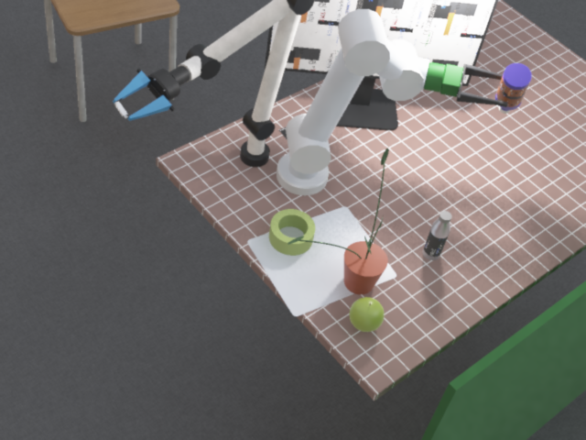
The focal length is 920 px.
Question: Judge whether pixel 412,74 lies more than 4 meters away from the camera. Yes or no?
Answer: No

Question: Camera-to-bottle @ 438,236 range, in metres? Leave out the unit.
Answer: 2.30

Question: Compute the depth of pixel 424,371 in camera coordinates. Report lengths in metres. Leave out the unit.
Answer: 3.11

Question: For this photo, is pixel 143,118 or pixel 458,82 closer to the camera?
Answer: pixel 458,82

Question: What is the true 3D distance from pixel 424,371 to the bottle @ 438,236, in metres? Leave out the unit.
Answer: 0.94

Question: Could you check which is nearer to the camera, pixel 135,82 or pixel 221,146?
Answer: pixel 135,82

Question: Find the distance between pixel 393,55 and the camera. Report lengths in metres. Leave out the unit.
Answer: 2.22

